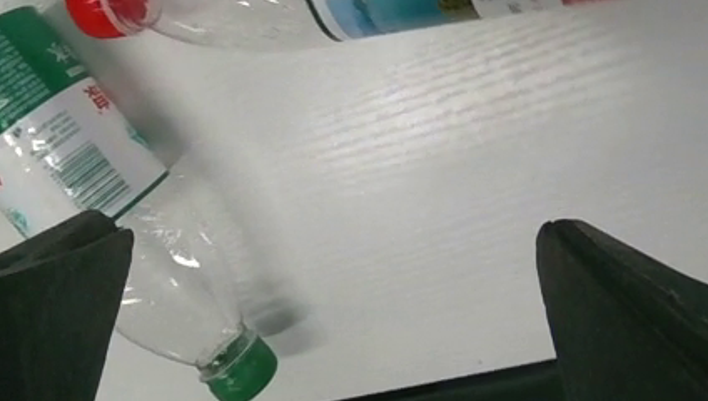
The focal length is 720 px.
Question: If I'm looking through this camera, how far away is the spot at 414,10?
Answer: 20.8 cm.

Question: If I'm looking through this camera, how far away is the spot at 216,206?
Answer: 33.4 cm.

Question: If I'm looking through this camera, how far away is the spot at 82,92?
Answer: 28.8 cm.

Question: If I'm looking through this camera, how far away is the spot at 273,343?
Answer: 36.5 cm.

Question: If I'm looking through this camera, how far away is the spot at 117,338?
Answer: 39.8 cm.

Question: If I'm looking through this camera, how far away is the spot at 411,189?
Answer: 30.2 cm.

